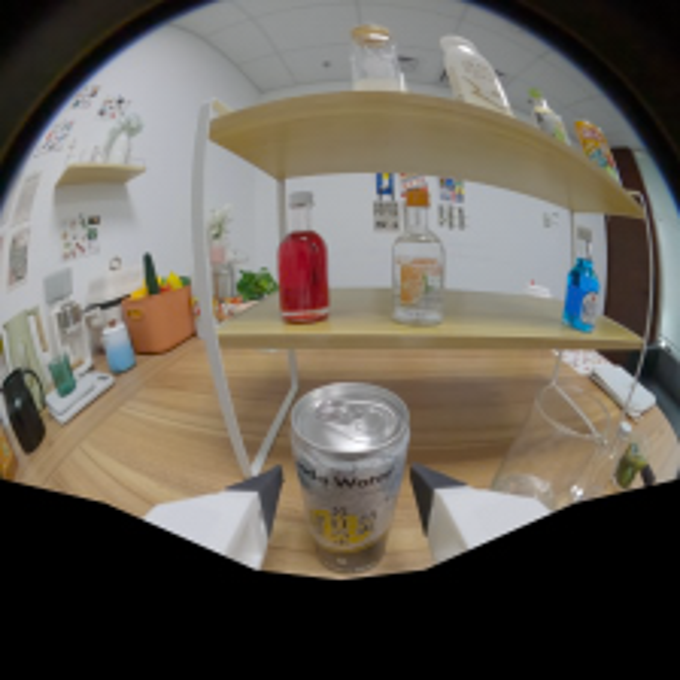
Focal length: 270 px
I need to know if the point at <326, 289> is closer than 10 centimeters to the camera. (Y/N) N.
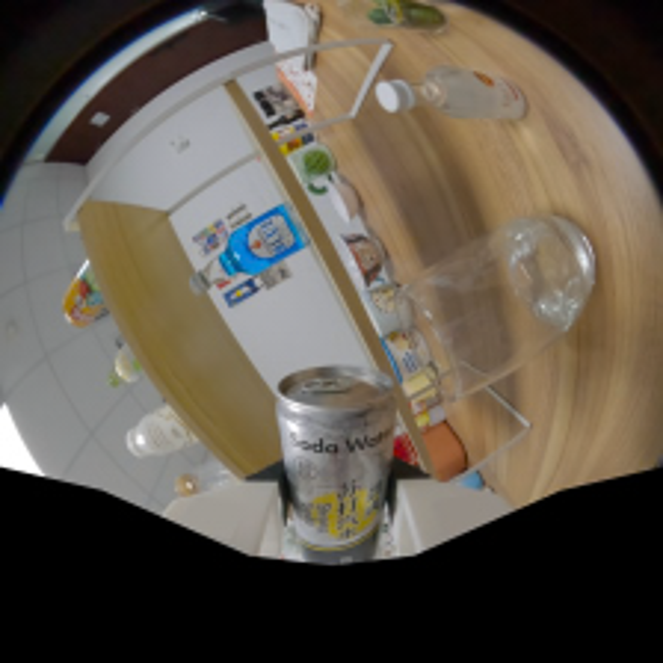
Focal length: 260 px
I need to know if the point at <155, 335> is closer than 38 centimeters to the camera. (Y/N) Y.
